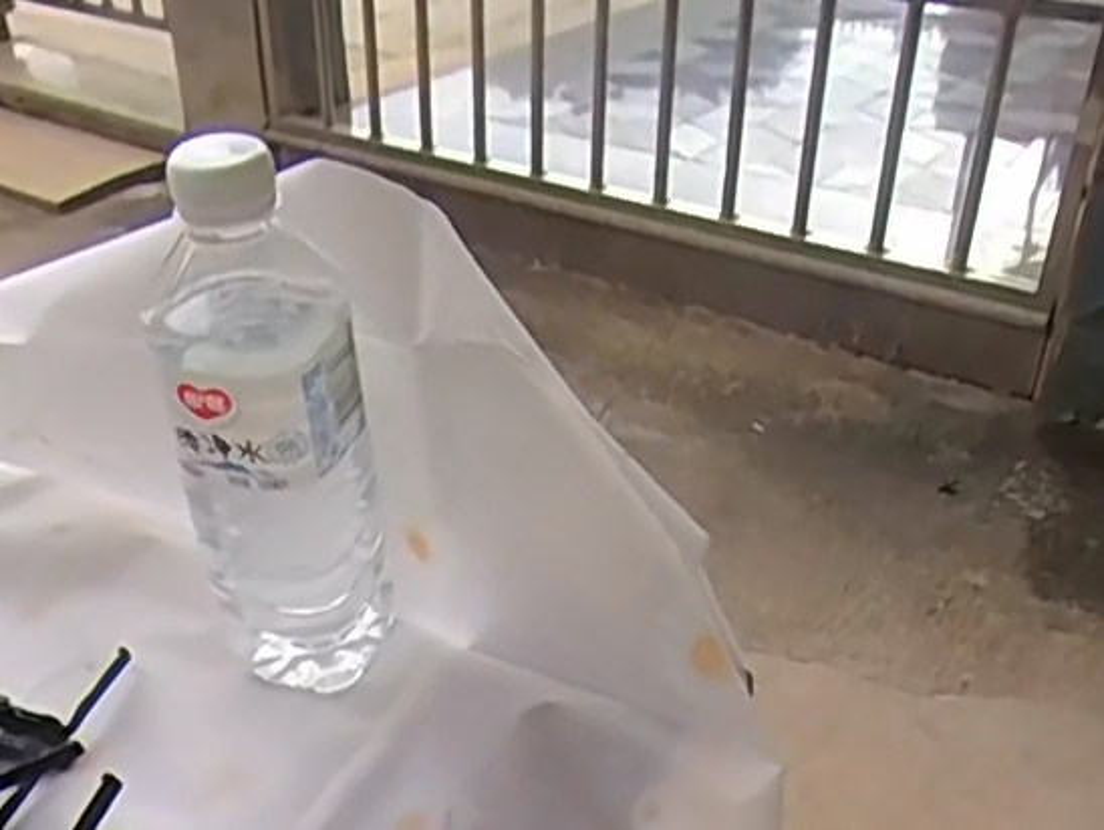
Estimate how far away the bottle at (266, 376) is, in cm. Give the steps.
Opposite edges: (199, 133), (337, 693)
True span ~ 20.4 cm
Span in the image = sqrt((337 - 199)**2 + (693 - 133)**2) = 577 px
Focal length ~ 1180 px
Depth = focal length * true span / span in the image = 1180 * 20.4 / 577 = 41.7 cm
